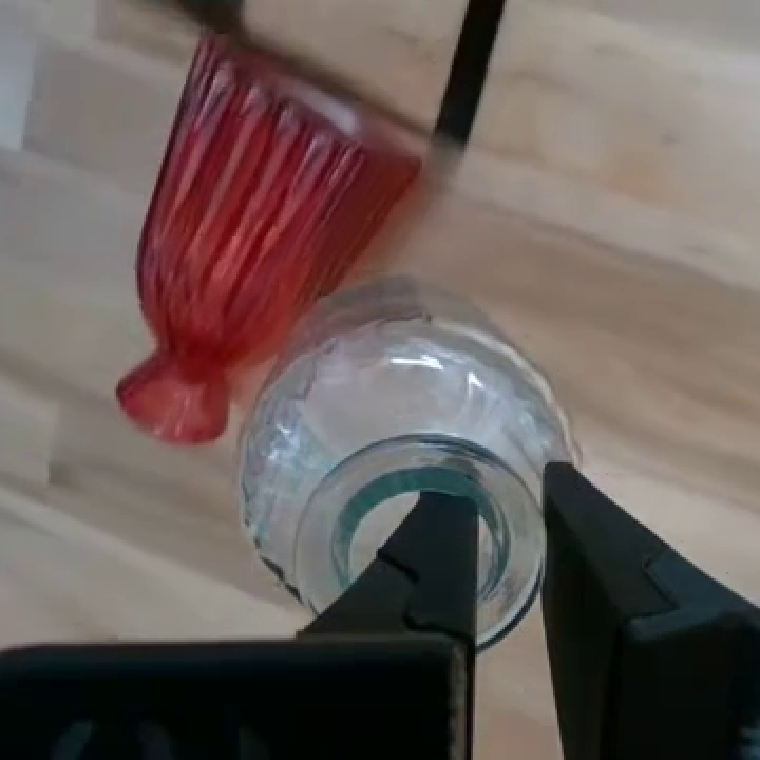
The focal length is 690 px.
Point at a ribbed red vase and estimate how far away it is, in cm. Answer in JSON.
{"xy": [288, 172], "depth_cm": 18.0}
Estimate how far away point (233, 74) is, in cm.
17.7
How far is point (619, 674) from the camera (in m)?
0.067
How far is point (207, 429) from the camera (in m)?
0.220
